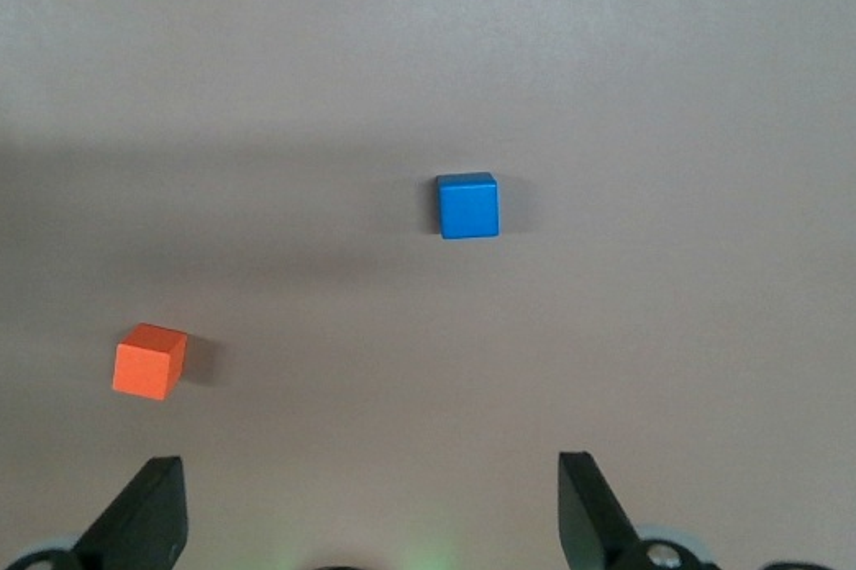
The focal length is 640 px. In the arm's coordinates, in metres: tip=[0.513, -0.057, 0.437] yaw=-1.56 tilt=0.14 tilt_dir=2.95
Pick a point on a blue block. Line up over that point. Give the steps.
Blue block: pixel (469, 215)
Spot straight below the gripper: (410, 177)
Gap right in the image ≈ 0.052 m
Gap up in the image ≈ -0.026 m
Image right, in the arm's axes = (cos(yaw), sin(yaw)) = (cos(-1.56), sin(-1.56)) = (0.011, -1.000)
Image up, in the arm's axes = (-sin(yaw), cos(yaw)) = (1.000, 0.011)
Move = gap right · image right + gap up · image up = 0.052 · (0.011, -1.000) + (-0.026) · (1.000, 0.011) = (-0.025, -0.052) m
New position = tip + move = (0.513, -0.057) + (-0.025, -0.052) = (0.488, -0.109) m
Distance to move = √((-0.025)² + (-0.052)²) = 0.058 m
Already lined up (within 0.02 m)? 0.058 ≥ 0.02, so no
